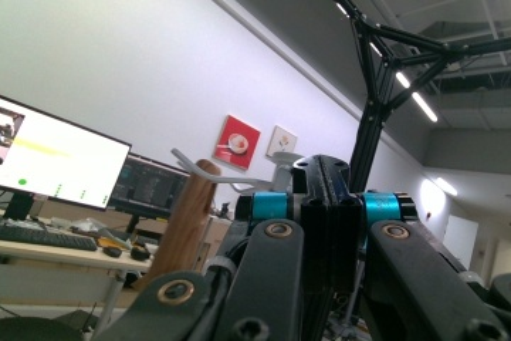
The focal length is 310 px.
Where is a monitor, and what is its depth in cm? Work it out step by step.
Position in the image: (56, 159)
Opposite edges: (22, 218), (60, 119)
Apparent size = √((60 − 22)² + (218 − 119)²) = 106 px
Actual size ≈ 48.6 cm
Depth = focal length × actual size ÷ apparent size = 310 × 48.6 ÷ 106 = 142.1 cm
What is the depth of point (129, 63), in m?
2.67
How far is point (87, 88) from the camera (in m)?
2.49
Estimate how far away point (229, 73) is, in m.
3.30
